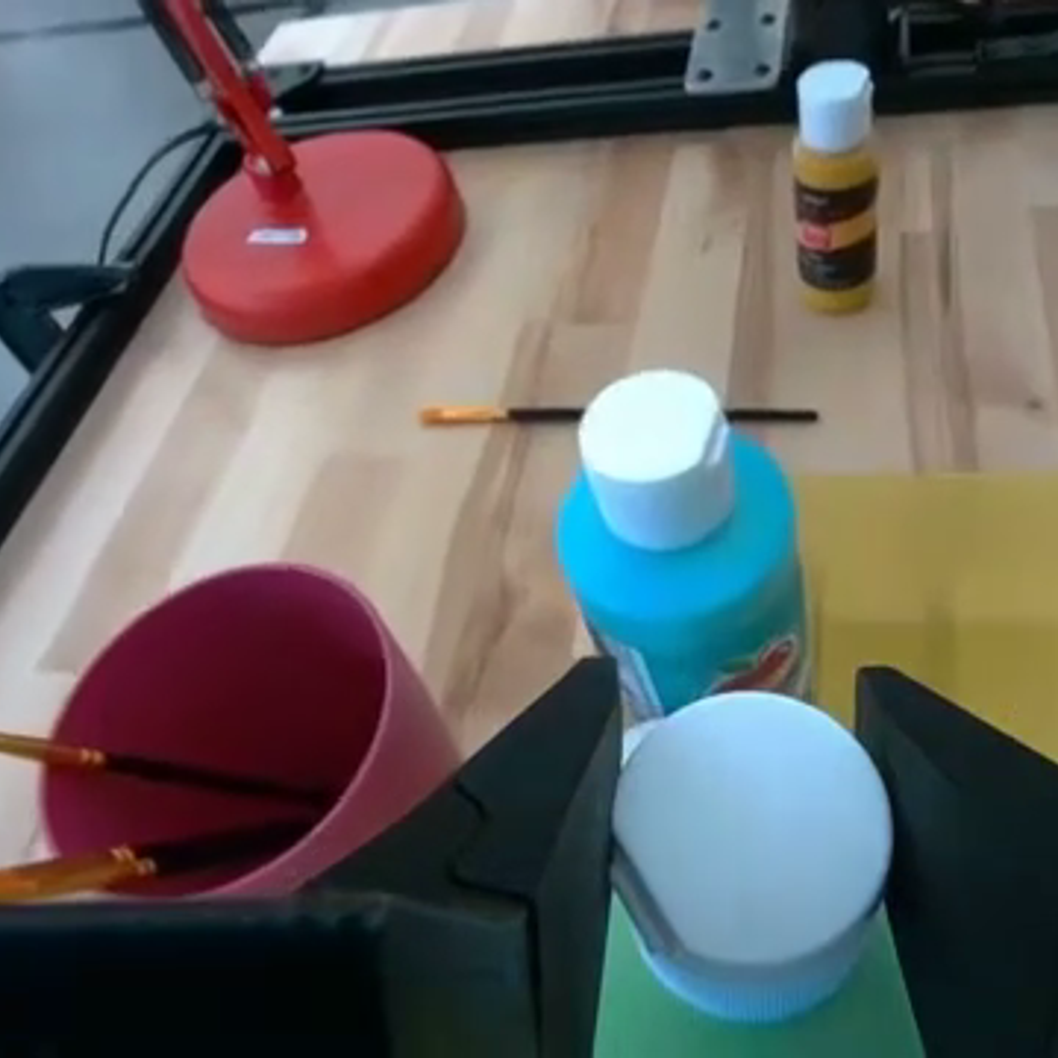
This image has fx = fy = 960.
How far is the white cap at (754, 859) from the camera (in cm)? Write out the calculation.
Physical size ≈ 2.5 cm
Opposite edges: (615, 859), (889, 859)
Apparent size = 889 - 615 = 274 px
Distance = focal length * physical size / apparent size = 960 * 2.5 / 274 = 8.8 cm
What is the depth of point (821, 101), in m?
0.34
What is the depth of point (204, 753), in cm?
22.8
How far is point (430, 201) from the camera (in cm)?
47.1
